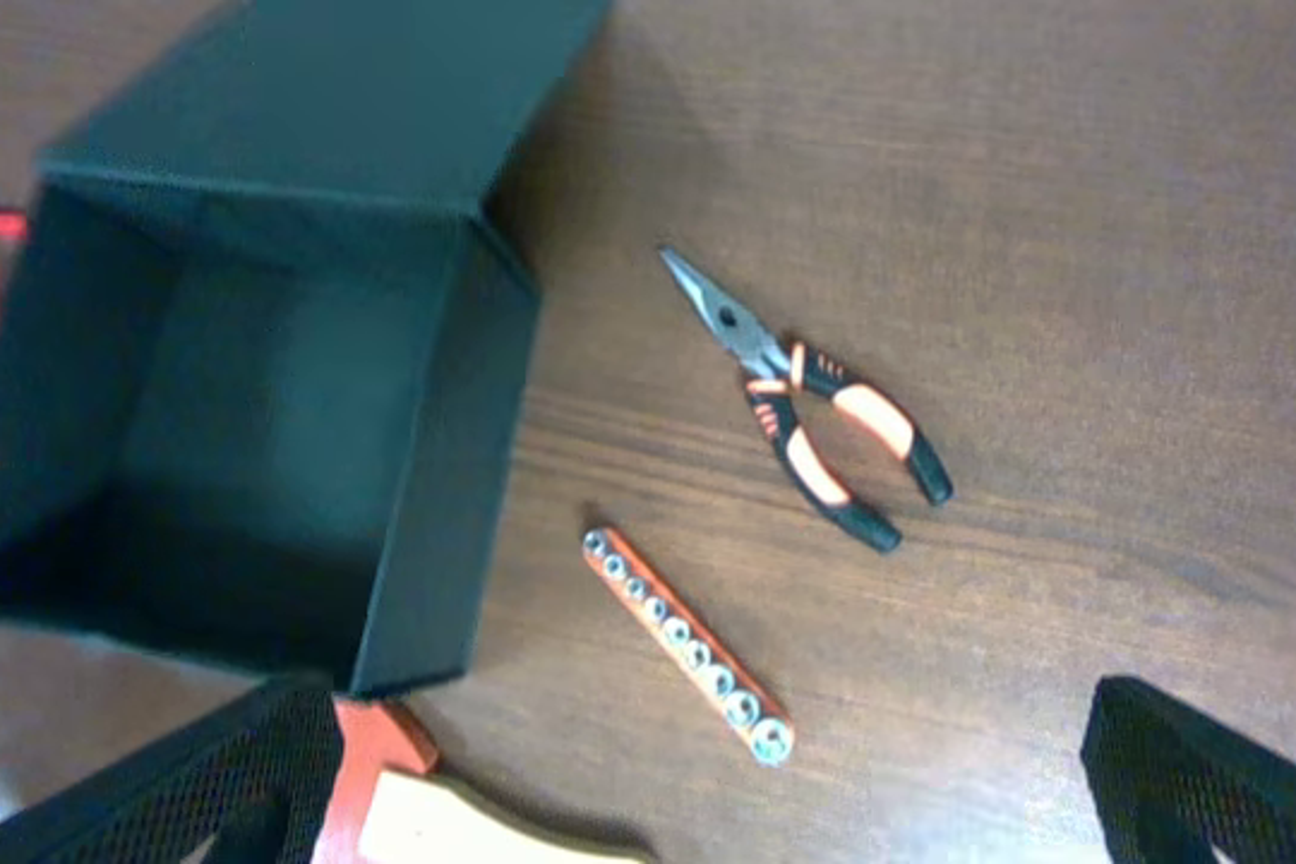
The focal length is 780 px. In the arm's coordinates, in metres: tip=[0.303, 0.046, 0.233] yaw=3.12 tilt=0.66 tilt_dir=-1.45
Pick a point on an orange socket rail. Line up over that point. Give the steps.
Orange socket rail: at (747, 706)
Going straight down, the gripper lands at: (773, 638)
Error right in the picture ~ -0.009 m
Error up in the picture ~ -0.026 m
Picture right, in the arm's axes = (cos(yaw), sin(yaw)) = (cos(3.12), sin(3.12)) = (-1.000, 0.022)
Picture up, in the arm's axes = (-sin(yaw), cos(yaw)) = (-0.022, -1.000)
Move = error right * picture right + error up * picture up = -0.009 * (-1.000, 0.022) + (-0.026) * (-0.022, -1.000) = (0.010, 0.026) m
Goal = tip + move = (0.303, 0.046) + (0.010, 0.026) = (0.313, 0.072) m
Length of the move = sqrt(0.010**2 + 0.026**2) = 0.028 m
Lined up already (within 0.02 m)? 0.028 >= 0.02, so no
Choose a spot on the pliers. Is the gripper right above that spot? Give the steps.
Pliers: at (790, 370)
Going straight down, the gripper lands at: (773, 638)
Error right in the picture ~ 0.010 m
Error up in the picture ~ 0.113 m
Picture right, in the arm's axes = (cos(yaw), sin(yaw)) = (cos(3.12), sin(3.12)) = (-1.000, 0.022)
Picture up, in the arm's axes = (-sin(yaw), cos(yaw)) = (-0.022, -1.000)
Move = error right * picture right + error up * picture up = 0.010 * (-1.000, 0.022) + 0.113 * (-0.022, -1.000) = (-0.012, -0.113) m
Goal = tip + move = (0.303, 0.046) + (-0.012, -0.113) = (0.291, -0.067) m
Length of the move = sqrt((-0.012)**2 + (-0.113)**2) = 0.114 m
Lined up (within 0.02 m)? 0.114 >= 0.02, so no
